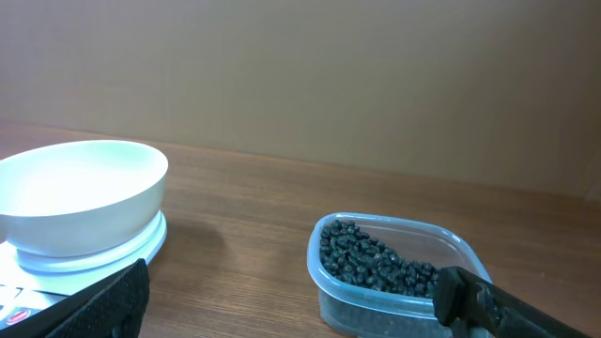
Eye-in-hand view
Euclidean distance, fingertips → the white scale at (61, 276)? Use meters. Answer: 0.297 m
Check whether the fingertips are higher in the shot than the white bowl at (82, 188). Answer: No
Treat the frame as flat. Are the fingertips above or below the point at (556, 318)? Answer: Above
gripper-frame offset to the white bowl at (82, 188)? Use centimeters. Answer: Left by 26.4 cm, down by 10.3 cm, forward by 25.0 cm
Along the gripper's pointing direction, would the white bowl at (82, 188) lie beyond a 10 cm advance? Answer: Yes
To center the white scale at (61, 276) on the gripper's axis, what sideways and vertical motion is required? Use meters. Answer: Left by 0.222 m, down by 0.138 m
